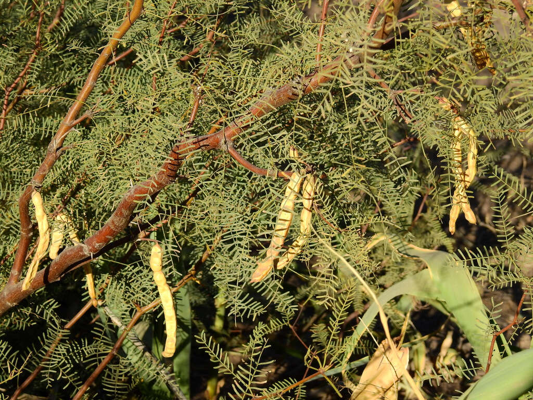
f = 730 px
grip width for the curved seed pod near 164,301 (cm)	1.1
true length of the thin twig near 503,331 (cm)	9.9
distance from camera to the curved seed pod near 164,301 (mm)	656
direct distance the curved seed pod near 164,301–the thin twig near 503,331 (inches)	14.9
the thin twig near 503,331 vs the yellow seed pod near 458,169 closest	yellow seed pod
